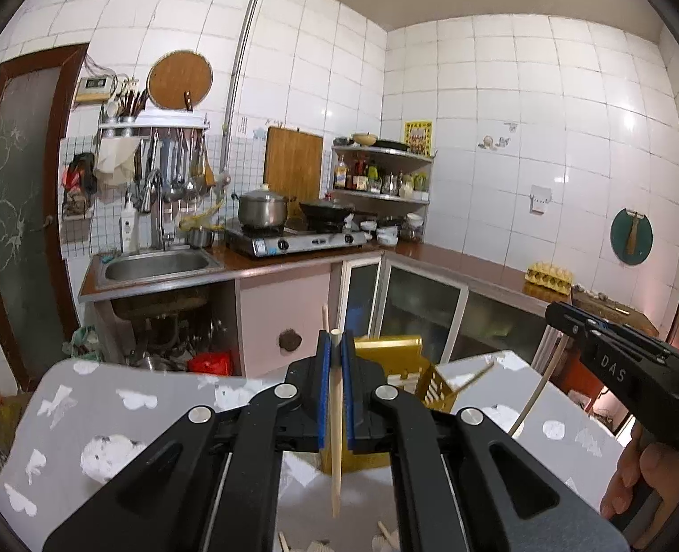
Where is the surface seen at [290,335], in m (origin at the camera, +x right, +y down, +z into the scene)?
(-0.249, 0.307, 1.374)

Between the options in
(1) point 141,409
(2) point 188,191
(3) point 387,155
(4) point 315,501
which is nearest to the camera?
(4) point 315,501

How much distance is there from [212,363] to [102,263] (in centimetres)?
69.5

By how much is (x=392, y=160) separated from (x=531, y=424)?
1.92m

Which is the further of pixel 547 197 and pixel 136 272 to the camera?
pixel 547 197

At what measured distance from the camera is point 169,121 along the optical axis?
997 millimetres

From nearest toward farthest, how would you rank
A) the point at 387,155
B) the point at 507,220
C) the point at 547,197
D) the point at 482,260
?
the point at 547,197, the point at 507,220, the point at 482,260, the point at 387,155

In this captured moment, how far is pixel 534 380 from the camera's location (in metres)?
0.49

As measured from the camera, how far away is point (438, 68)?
5.296ft

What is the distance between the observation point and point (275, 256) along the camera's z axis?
1.22 metres

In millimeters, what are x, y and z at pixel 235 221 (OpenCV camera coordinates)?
(-583, -308, 1451)

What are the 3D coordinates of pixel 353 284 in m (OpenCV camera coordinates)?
(0.081, 0.046, 1.537)

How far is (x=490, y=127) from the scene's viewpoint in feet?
4.89

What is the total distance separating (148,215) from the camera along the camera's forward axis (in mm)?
1133

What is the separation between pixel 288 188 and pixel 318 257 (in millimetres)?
657

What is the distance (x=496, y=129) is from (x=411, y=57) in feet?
3.35

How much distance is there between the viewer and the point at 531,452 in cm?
29.9

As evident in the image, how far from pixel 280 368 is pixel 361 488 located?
3.908ft

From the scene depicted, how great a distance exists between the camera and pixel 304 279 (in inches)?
52.55

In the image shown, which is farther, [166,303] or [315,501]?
[166,303]

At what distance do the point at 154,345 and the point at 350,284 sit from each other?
111.2 centimetres

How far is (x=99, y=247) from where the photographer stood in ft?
3.25

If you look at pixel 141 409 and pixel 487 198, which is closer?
pixel 141 409
